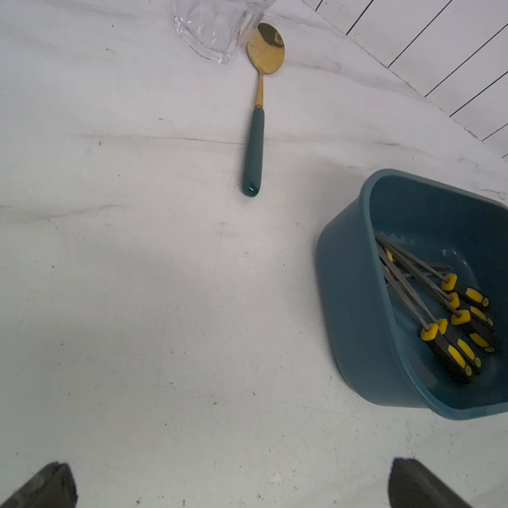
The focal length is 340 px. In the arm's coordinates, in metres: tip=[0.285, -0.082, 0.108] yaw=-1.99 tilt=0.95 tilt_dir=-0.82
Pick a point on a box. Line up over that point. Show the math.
Box: at (349, 315)
Spot straight below the gripper: (132, 453)
Offset right in the picture ≈ 0.131 m
Offset up in the picture ≈ 0.078 m
Picture right, in the arm's axes = (cos(yaw), sin(yaw)) = (cos(-1.99), sin(-1.99)) = (-0.407, -0.913)
Picture up, in the arm's axes = (-sin(yaw), cos(yaw)) = (0.913, -0.407)
Move = offset right * picture right + offset up * picture up = 0.131 * (-0.407, -0.913) + 0.078 * (0.913, -0.407) = (0.018, -0.151) m
Target = tip + move = (0.285, -0.082) + (0.018, -0.151) = (0.303, -0.233) m
Length of the move = sqrt(0.018^2 + (-0.151)^2) = 0.152 m
Lined up before the move (within 0.02 m)? 0.152 >= 0.02, so no
